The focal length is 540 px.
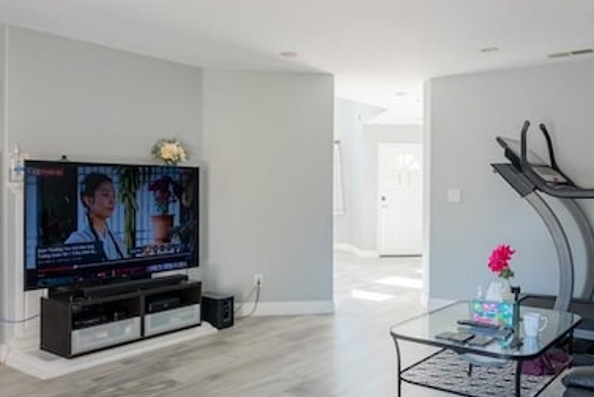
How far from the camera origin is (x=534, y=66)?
493 centimetres

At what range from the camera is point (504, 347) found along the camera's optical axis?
275cm

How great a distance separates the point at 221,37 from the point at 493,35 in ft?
6.54

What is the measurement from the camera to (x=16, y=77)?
154 inches

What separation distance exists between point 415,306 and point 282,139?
89.8 inches

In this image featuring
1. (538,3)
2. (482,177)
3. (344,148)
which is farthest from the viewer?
(344,148)

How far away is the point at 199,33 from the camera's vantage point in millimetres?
3947

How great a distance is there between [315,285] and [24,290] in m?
2.63

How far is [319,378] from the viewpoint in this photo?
11.9ft

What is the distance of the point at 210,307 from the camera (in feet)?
15.9

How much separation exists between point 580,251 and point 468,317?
2.03m

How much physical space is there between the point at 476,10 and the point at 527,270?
2684 millimetres

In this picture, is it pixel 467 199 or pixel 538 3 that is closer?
pixel 538 3

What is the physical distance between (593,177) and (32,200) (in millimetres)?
4513

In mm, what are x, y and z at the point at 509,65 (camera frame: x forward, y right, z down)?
(4898, 1946, -1219)

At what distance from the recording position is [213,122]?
5.24 metres

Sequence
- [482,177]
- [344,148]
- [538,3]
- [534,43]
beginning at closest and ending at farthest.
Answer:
[538,3] → [534,43] → [482,177] → [344,148]

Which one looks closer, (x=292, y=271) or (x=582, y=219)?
(x=582, y=219)

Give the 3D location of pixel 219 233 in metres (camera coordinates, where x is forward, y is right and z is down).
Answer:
(5.24, -0.74, 0.34)

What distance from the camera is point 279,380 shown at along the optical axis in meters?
3.60

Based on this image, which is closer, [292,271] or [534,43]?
[534,43]

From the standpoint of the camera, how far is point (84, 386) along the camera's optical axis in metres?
3.50

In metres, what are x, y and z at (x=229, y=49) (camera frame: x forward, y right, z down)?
(4.39, -0.55, -1.21)
